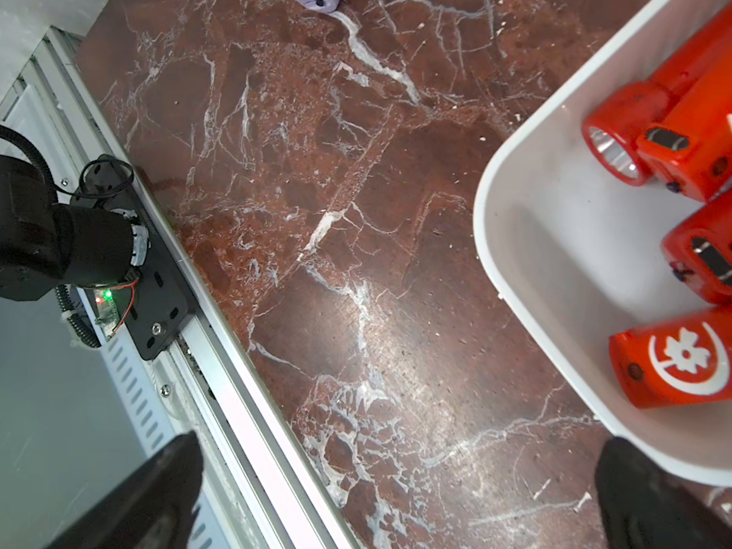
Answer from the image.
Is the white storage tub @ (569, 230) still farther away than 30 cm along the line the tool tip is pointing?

no

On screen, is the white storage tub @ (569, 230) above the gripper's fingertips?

yes

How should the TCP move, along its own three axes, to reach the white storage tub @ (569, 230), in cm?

10.4 cm right, then 2.4 cm down, then 15.4 cm forward

